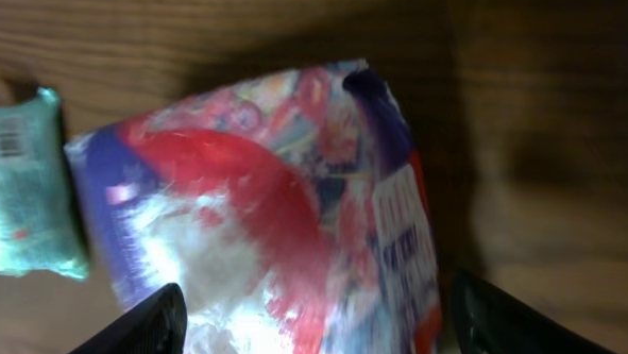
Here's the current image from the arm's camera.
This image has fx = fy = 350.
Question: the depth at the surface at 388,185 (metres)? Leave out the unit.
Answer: 0.099

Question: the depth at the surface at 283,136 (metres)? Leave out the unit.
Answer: 0.101

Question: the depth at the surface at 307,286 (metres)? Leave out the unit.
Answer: 0.102

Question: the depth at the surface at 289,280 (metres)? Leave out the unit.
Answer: 0.104

